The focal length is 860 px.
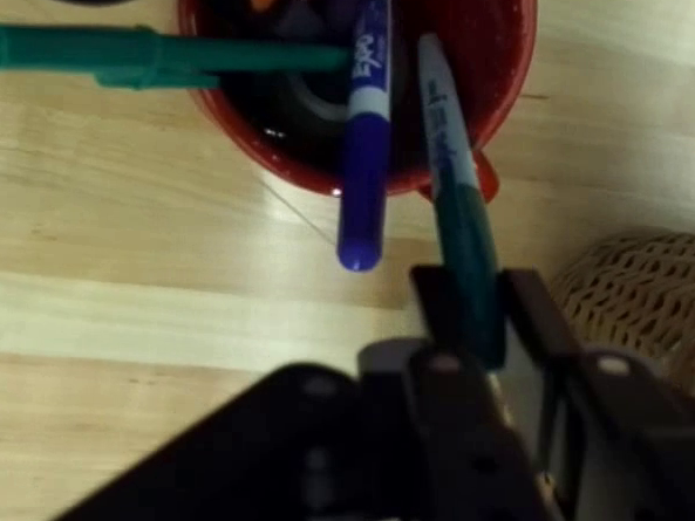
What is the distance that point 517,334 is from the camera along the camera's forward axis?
0.16 metres

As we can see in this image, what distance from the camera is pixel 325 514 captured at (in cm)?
12.1

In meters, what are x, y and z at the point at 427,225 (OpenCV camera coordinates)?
(0.028, -0.013, 0.308)

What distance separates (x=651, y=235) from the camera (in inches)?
13.16

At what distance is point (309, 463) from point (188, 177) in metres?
0.18

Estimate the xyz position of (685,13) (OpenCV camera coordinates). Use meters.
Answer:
(0.126, -0.092, 0.321)

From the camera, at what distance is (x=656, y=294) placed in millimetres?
261

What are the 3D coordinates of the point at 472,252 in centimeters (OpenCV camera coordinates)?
(2.5, -0.2, 17.2)

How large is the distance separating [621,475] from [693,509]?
0.02 metres

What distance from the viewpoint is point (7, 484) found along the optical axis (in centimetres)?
28.2

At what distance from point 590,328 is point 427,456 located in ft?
0.65

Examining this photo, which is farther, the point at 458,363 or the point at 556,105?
the point at 556,105

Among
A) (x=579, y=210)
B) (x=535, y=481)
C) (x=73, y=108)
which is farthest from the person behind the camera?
(x=579, y=210)

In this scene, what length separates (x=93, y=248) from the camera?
0.28 meters

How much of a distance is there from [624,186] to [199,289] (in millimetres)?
164

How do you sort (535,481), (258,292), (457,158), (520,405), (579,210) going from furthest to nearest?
(579,210)
(258,292)
(457,158)
(520,405)
(535,481)

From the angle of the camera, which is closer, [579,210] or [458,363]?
[458,363]

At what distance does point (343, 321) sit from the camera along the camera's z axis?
304 mm

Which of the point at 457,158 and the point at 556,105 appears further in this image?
the point at 556,105

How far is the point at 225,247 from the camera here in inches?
11.32

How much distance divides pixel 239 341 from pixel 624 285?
0.13m

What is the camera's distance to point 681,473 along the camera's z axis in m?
0.10

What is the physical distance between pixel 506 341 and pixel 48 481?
0.614ft
